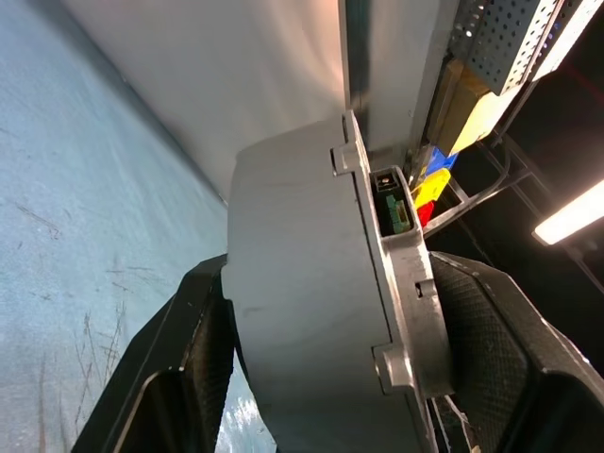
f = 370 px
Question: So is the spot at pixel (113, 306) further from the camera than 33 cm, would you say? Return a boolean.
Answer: false

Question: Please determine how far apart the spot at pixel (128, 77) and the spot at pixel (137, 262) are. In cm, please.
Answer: Around 41.2 cm.

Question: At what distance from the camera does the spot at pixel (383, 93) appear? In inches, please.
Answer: Roughly 30.0 in.

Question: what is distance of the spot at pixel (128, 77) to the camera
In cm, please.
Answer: 57.4 cm, roughly.

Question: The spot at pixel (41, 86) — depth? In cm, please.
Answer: It's about 28.9 cm away.

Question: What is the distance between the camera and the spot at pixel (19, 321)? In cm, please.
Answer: That's 15.5 cm.

